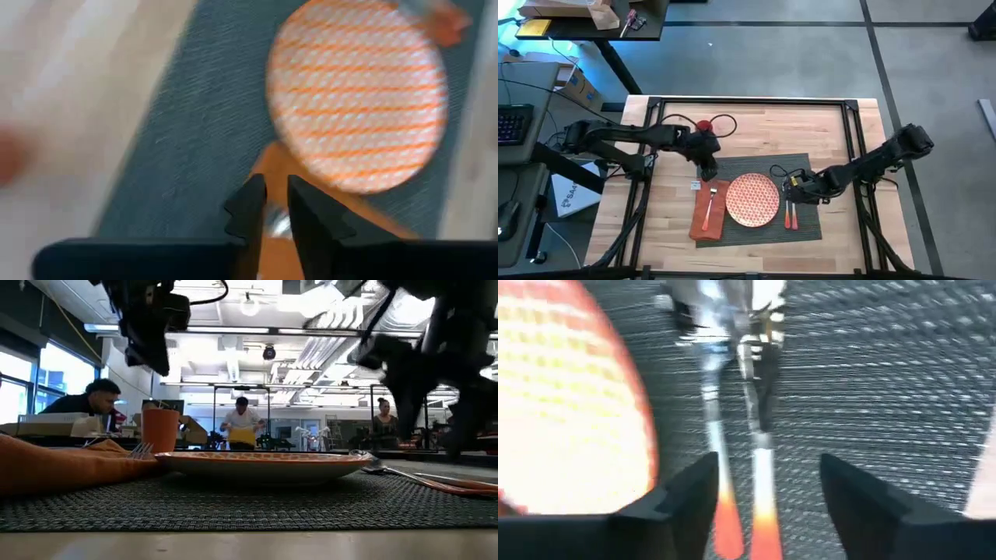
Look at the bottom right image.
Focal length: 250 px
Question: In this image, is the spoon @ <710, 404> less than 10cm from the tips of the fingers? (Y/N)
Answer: Y

